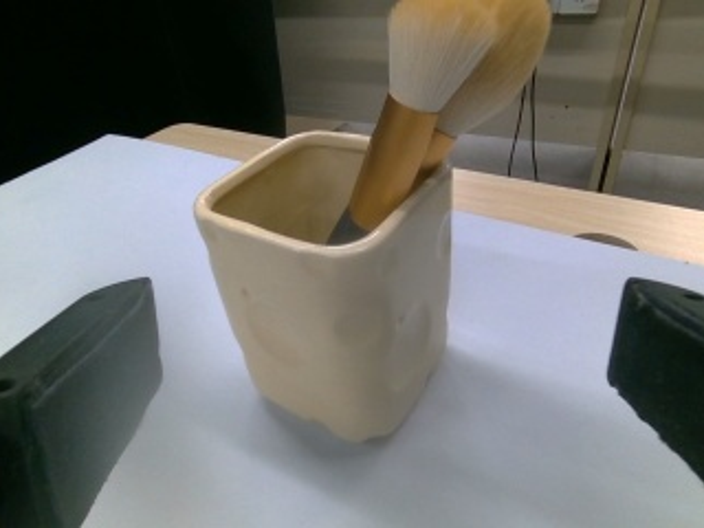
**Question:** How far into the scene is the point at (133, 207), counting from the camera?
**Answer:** 41.6 cm

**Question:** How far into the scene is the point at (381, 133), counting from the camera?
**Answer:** 16.1 cm

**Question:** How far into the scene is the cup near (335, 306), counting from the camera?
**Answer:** 15.7 cm

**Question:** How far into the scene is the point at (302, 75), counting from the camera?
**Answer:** 164.4 cm

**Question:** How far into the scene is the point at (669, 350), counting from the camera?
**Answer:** 7.6 cm

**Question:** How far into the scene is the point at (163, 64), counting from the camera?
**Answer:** 103.7 cm

